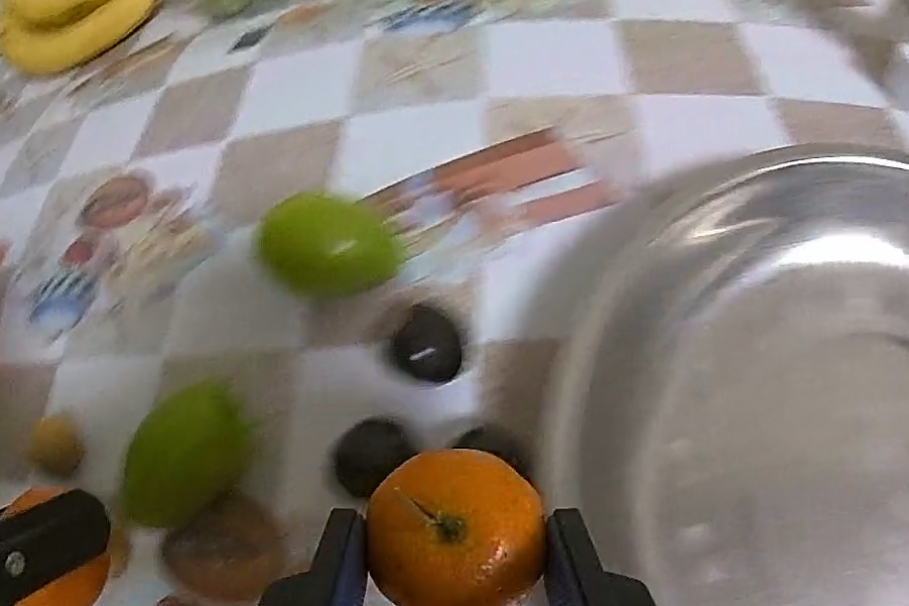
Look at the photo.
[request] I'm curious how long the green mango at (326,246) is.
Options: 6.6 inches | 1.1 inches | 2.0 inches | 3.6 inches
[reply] 2.0 inches
